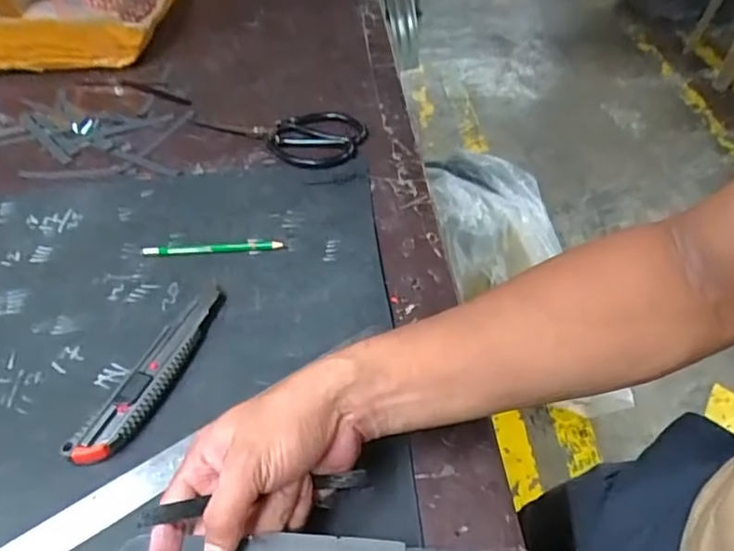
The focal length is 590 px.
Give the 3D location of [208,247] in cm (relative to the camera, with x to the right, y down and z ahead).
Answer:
(-15.3, -2.7, 56.7)

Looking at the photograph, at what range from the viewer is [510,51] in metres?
2.562

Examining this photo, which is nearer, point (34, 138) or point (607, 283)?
point (607, 283)

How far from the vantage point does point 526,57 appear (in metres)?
2.525

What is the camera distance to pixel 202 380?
465mm

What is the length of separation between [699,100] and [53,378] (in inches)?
95.64

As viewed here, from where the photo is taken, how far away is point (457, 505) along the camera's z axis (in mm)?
386

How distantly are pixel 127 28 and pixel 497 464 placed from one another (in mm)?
776

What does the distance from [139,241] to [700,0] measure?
2.613 m

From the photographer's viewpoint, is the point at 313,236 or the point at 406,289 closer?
the point at 406,289

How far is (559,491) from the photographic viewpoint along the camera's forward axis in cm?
56.3

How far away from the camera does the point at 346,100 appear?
0.793m

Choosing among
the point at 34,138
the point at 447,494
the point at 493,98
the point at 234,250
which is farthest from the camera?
the point at 493,98

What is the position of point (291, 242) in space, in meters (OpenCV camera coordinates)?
(-0.073, -0.032, 0.571)

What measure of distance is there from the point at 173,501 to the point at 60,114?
2.080 feet

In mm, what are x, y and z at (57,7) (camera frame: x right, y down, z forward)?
(-536, -463, 1012)

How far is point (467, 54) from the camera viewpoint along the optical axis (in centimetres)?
255.6

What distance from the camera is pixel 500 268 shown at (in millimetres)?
1441

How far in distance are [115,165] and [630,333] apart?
0.596m

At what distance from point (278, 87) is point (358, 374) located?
62.6 centimetres

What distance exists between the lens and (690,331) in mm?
359

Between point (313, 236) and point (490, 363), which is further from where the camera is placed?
point (313, 236)

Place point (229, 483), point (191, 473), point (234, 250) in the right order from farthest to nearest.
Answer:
point (234, 250) > point (191, 473) > point (229, 483)
